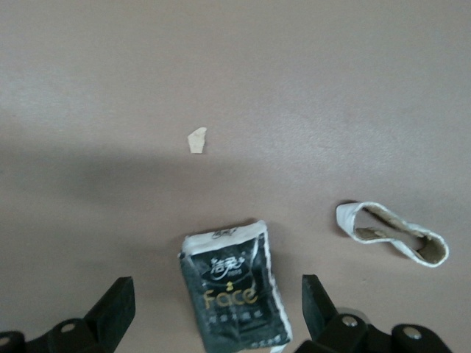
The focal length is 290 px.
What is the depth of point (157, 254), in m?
0.193
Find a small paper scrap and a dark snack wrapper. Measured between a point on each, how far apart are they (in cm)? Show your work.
Small paper scrap: pixel (196, 140), depth ~ 18.8 cm
Dark snack wrapper: pixel (232, 294), depth ~ 16.2 cm
Gap in the image plane ~ 9.5 cm
Depth gap = 18.8 - 16.2 = 2.6 cm
Straight-line distance = sqrt(gap in the image plane**2 + depth gap**2) = sqrt(9.5**2 + 2.6**2) = 9.8 cm
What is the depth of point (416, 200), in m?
0.194
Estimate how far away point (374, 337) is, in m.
0.100
